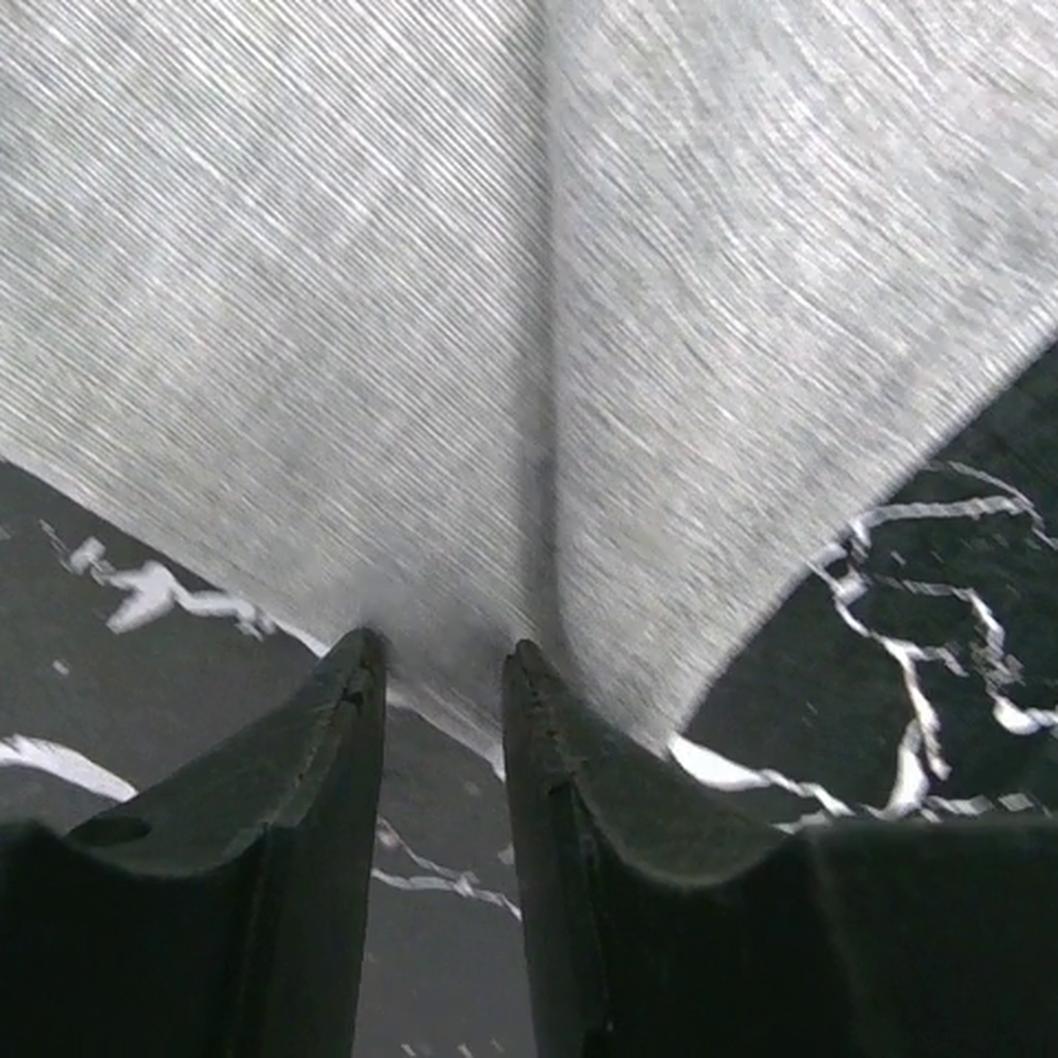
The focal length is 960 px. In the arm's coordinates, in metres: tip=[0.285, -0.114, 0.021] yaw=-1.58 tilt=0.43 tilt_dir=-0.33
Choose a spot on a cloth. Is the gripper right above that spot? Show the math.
Cloth: at (474, 303)
Where the gripper would land: (437, 644)
Error right in the image ≈ 0.006 m
Error up in the image ≈ 0.054 m
Image right, in the arm's axes = (cos(yaw), sin(yaw)) = (cos(-1.58), sin(-1.58)) = (-0.009, -1.000)
Image up, in the arm's axes = (-sin(yaw), cos(yaw)) = (1.000, -0.009)
Move = error right * image right + error up * image up = 0.006 * (-0.009, -1.000) + 0.054 * (1.000, -0.009) = (0.054, -0.006) m
Target = tip + move = (0.285, -0.114) + (0.054, -0.006) = (0.339, -0.120) m
Length of the move = sqrt(0.054^2 + (-0.006)^2) = 0.054 m
Lined up (within 0.02 m)? 0.054 >= 0.02, so no
